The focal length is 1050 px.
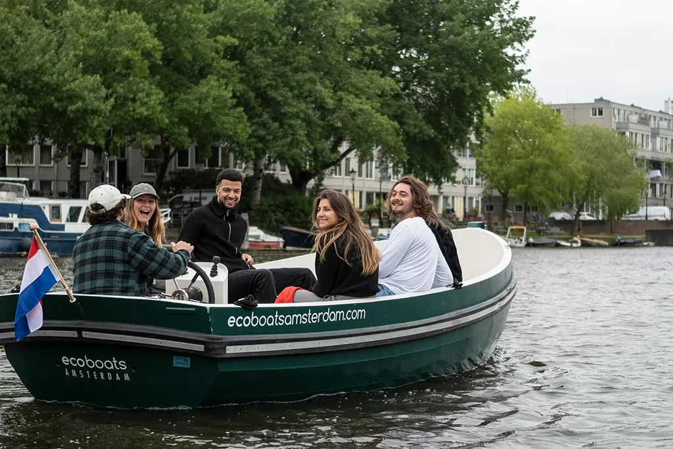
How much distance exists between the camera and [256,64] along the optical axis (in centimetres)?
4472

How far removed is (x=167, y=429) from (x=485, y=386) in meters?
4.18

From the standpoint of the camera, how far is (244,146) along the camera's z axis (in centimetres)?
4441

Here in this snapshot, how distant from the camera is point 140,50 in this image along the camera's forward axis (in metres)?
38.5

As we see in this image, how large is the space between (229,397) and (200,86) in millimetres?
33198

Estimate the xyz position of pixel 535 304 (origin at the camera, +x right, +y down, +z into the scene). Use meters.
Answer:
(4.20, 1.70, 22.28)

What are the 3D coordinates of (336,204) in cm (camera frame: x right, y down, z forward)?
(0, -18, 962)

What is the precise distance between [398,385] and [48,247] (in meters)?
30.0

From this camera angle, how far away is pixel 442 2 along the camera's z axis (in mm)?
53250

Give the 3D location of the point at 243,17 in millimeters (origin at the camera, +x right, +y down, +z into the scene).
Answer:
(-3889, -8671, 44062)

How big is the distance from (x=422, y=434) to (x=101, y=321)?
2867mm

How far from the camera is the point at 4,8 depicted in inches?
1486

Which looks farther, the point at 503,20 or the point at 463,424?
the point at 503,20

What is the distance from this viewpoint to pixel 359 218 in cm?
995

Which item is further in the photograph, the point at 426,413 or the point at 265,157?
the point at 265,157

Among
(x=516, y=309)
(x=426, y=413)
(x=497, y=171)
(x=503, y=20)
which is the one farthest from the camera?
(x=497, y=171)

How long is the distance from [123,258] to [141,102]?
100 feet

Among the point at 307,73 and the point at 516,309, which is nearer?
the point at 516,309

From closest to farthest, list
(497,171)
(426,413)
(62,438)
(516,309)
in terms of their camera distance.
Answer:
(62,438)
(426,413)
(516,309)
(497,171)

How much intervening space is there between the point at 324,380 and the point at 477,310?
9.03 ft

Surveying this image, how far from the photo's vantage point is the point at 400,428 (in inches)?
361

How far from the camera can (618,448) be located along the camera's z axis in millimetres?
8742

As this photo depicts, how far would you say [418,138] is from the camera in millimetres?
52281
